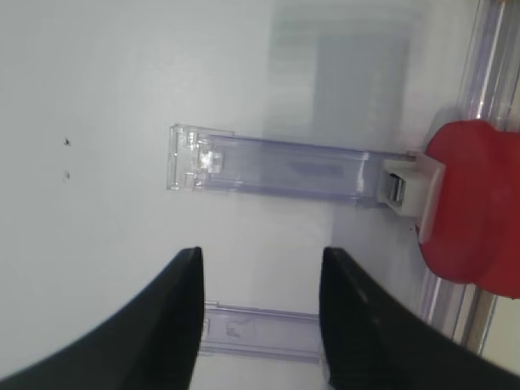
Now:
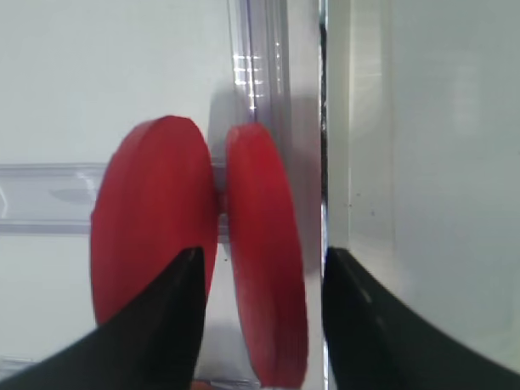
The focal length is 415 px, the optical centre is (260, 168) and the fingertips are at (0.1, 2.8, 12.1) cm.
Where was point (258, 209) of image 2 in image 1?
out of view
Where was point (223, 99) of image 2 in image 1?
[446, 112]
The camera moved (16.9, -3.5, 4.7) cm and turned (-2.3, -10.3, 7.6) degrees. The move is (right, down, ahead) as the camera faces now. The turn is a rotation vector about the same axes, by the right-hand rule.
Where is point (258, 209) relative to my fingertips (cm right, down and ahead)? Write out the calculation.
Same point in image 1: out of view, so can't triangulate
Depth ≈ 10.5 cm
Right of the camera = (x - centre x) · depth / focal length = (258 - 260) · 10.5 / 415 = -0.1 cm
Down from the camera = (y - centre y) · depth / focal length = (209 - 168) · 10.5 / 415 = 1.0 cm
Offset = (right, down, depth) - fingertips = (-0.1, 1.0, 10.5) - (0.1, 2.8, 12.1) = (-0.2, -1.8, -1.6) cm
If I closed now, would that point be between the fingertips? no
